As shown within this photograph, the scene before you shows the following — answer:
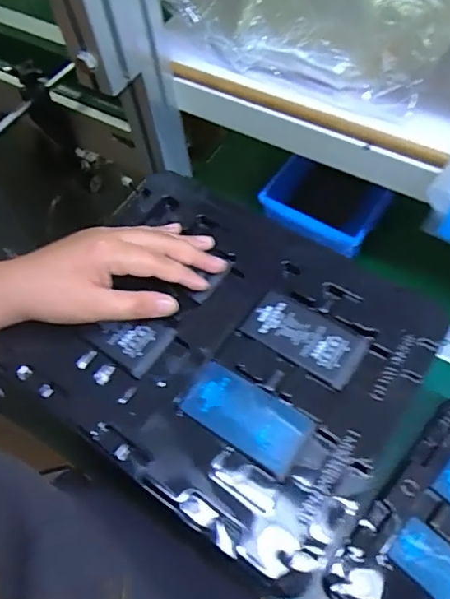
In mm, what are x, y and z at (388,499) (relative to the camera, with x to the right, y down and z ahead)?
(149, 181, 470)

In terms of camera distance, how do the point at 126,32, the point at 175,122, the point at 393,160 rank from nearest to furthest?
the point at 393,160 → the point at 126,32 → the point at 175,122

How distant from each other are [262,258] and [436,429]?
0.248m

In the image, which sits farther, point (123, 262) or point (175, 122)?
point (175, 122)

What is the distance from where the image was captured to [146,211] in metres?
0.449

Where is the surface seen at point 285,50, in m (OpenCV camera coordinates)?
(0.052, -0.214, 0.432)

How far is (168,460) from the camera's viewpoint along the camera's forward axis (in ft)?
1.134

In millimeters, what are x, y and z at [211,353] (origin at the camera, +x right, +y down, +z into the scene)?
(-10, 39, 378)

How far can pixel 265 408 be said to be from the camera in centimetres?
35.5

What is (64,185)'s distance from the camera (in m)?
1.098

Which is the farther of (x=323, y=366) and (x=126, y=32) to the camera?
(x=126, y=32)

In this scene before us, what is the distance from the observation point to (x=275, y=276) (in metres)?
0.406

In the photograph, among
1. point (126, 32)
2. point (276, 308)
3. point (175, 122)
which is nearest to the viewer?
point (276, 308)

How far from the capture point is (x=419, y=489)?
466 mm

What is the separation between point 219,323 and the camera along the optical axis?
1.281 ft

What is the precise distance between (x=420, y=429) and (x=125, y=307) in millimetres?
314

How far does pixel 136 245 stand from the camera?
370 mm

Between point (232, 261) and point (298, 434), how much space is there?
0.144 m

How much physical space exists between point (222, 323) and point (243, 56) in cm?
24.5

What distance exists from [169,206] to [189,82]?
13.3 cm

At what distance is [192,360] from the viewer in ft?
1.230

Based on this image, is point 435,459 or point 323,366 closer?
point 323,366

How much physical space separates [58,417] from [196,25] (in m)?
0.359
